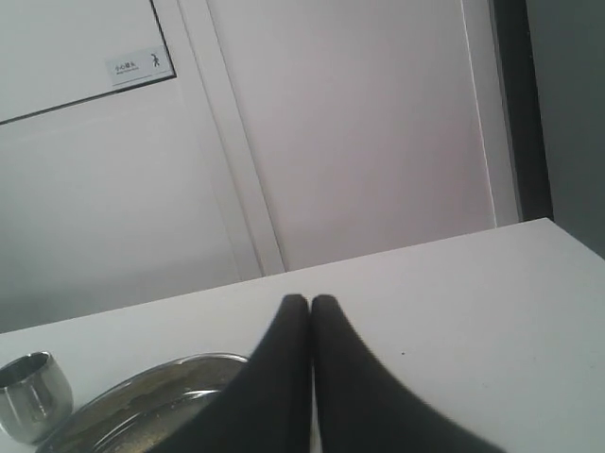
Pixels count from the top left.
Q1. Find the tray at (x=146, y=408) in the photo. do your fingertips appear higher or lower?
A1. Higher.

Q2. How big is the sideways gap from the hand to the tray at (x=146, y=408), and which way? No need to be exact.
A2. Left by 16 cm.

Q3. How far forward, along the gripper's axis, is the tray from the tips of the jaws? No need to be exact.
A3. About 28 cm.

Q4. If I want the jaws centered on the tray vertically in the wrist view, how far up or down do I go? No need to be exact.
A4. Down by 29 cm.

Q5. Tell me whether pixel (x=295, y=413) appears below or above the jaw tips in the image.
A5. Below.

